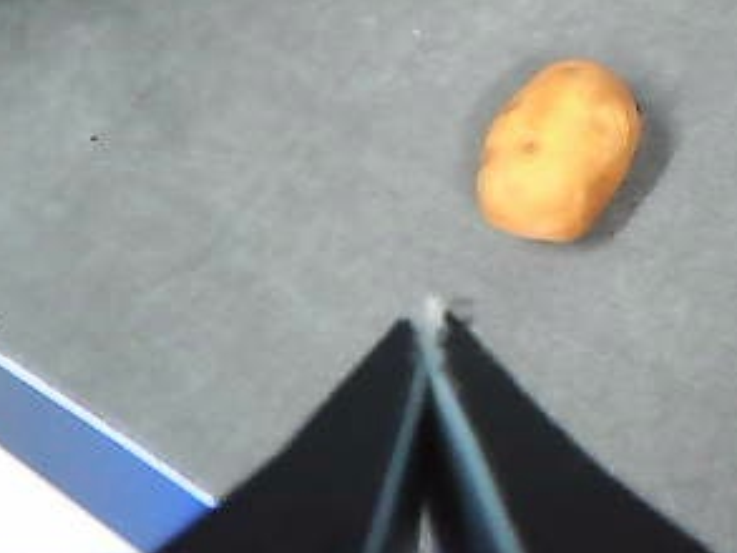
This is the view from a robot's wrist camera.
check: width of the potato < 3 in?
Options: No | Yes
Yes

